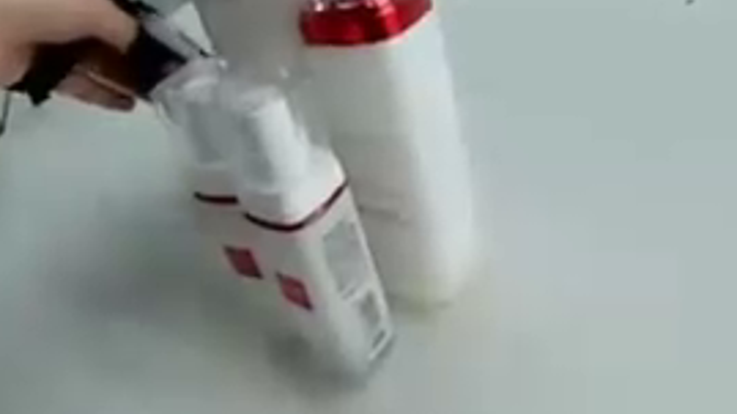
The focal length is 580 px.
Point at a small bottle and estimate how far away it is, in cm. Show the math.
Position in the image: (297, 204)
Endpoints: (261, 238), (351, 206)
Span in pixels = sqrt((351 - 261)^2 + (238 - 206)^2) = 96 px
Actual span: about 3.0 cm
Depth = focal length * actual span / span in pixels = 580 * 3.0 / 96 = 18.1 cm
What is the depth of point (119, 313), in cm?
30.3
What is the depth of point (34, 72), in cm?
27.2
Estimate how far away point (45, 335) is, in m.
0.306
